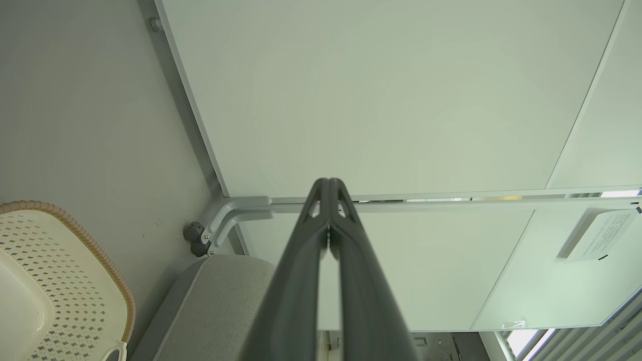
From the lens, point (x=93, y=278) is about 372 mm away.
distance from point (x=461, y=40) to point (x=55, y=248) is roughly 897 mm
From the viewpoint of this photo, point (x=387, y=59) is 637 mm away.
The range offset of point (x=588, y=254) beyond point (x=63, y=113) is 564 mm.
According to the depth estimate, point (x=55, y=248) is 338 mm from the camera.
